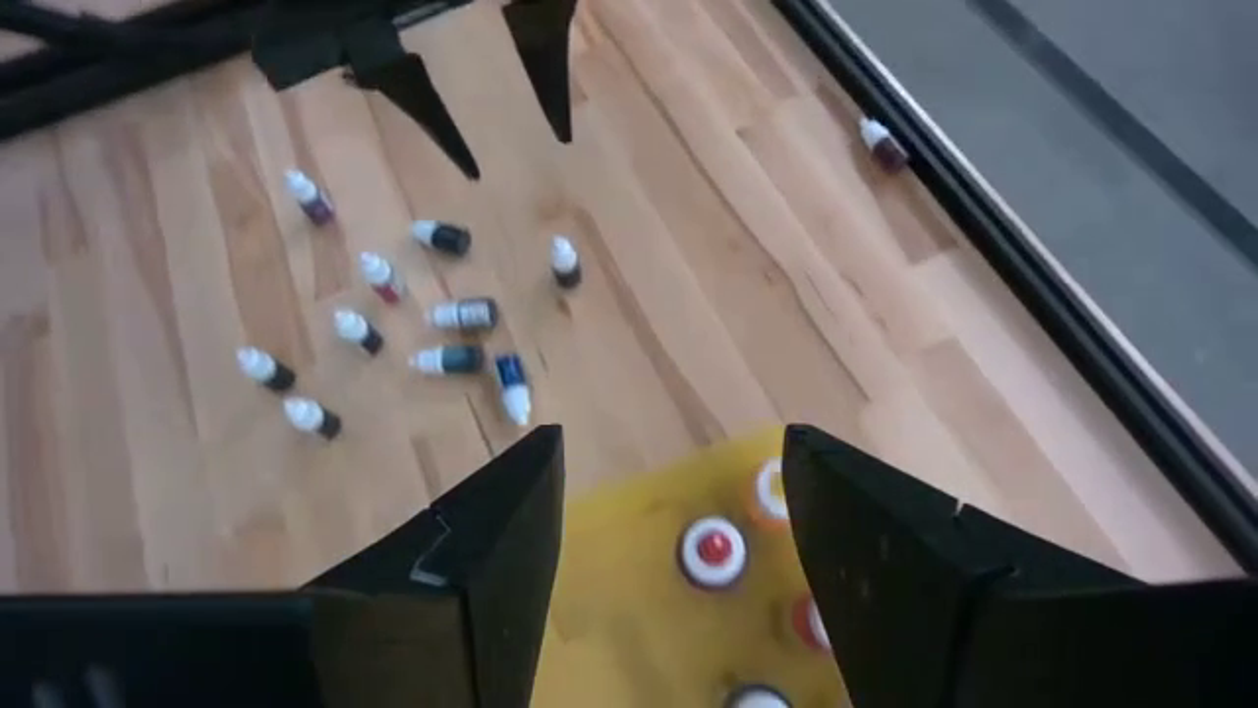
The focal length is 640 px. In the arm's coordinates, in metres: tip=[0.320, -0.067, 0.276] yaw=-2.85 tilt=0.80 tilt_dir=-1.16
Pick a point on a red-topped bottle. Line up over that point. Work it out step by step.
Red-topped bottle: pixel (710, 547)
Spot straight below the gripper: (700, 574)
Offset right in the image ~ 0.005 m
Offset up in the image ~ 0.010 m
Image right, in the arm's axes = (cos(yaw), sin(yaw)) = (cos(-2.85), sin(-2.85)) = (-0.958, -0.287)
Image up, in the arm's axes = (-sin(yaw), cos(yaw)) = (0.287, -0.958)
Move = offset right * image right + offset up * image up = 0.005 * (-0.958, -0.287) + 0.010 * (0.287, -0.958) = (-0.002, -0.011) m
Goal = tip + move = (0.320, -0.067) + (-0.002, -0.011) = (0.318, -0.078) m
Length of the move = sqrt((-0.002)**2 + (-0.011)**2) = 0.011 m
Already lined up (within 0.02 m)? 0.011 < 0.02, so yes
